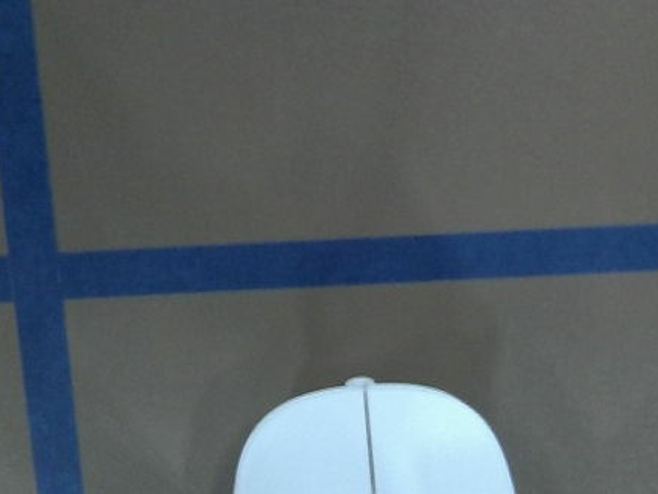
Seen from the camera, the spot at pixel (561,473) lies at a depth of 0.16 meters.
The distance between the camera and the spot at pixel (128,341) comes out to 0.15 meters.
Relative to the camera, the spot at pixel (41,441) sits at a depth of 0.16 meters.
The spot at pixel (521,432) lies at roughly 0.16 meters from the camera.
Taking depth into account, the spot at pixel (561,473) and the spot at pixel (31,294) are 0.12 meters apart.
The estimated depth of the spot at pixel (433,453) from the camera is 0.14 meters.
